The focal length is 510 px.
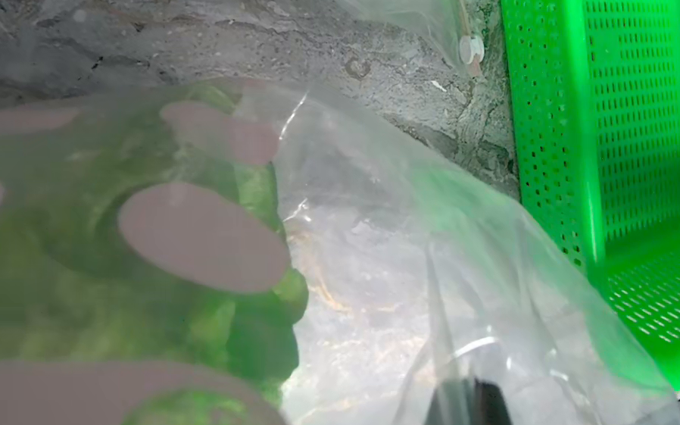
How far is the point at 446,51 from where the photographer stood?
0.30 m

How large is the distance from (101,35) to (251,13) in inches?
2.47

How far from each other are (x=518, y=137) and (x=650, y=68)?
160 millimetres

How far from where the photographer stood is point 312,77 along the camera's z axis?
276 millimetres

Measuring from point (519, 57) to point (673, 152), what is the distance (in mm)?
199

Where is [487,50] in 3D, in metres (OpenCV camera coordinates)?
(0.094, -0.098, 0.309)

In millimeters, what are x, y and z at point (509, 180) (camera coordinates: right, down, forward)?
(111, -19, 322)

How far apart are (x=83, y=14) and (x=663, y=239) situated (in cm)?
40.3

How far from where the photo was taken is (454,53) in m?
0.30

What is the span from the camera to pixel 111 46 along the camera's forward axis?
0.25 metres

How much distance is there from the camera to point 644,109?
0.36 meters

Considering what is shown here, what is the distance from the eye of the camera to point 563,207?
0.26m

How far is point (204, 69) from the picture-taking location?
259 millimetres

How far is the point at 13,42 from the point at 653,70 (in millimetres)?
401

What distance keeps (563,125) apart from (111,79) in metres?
0.21

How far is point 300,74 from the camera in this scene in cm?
27.3

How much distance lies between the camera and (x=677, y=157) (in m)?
0.38

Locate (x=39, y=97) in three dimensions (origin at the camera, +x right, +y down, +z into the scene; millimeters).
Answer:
(-117, -47, 242)
